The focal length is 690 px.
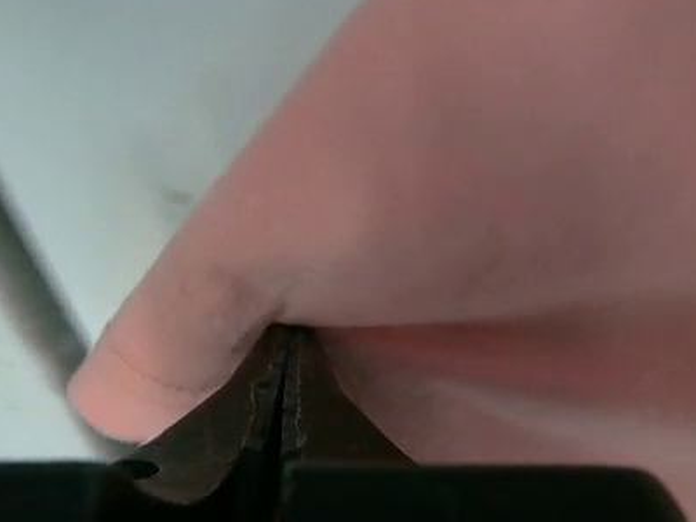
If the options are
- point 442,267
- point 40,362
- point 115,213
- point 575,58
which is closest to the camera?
point 575,58

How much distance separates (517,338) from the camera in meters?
0.13

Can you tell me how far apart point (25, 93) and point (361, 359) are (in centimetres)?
8.8

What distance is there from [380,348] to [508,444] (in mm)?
36

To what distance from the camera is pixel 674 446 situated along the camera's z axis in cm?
13.7

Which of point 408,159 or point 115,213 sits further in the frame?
point 115,213

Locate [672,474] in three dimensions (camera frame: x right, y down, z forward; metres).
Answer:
(0.066, 0.043, 0.142)

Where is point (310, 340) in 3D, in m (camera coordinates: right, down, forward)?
(-0.007, 0.015, 0.133)

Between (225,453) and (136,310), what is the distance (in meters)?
0.08

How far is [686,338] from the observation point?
0.12 m

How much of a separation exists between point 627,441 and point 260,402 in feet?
0.27

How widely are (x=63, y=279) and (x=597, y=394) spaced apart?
0.12 meters

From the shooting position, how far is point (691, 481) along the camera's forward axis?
141 millimetres

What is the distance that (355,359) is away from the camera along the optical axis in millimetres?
142

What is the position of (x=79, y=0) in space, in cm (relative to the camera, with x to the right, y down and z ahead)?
(-5.0, -4.8, 12.3)

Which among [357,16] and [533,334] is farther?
[533,334]

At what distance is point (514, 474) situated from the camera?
0.03 metres

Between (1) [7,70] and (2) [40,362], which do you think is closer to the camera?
(1) [7,70]

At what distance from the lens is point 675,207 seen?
11.1 centimetres

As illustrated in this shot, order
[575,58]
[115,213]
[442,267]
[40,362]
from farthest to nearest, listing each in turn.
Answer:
1. [40,362]
2. [115,213]
3. [442,267]
4. [575,58]

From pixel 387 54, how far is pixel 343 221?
31mm

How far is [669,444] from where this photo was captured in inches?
5.39

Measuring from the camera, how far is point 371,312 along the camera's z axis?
5.29 inches
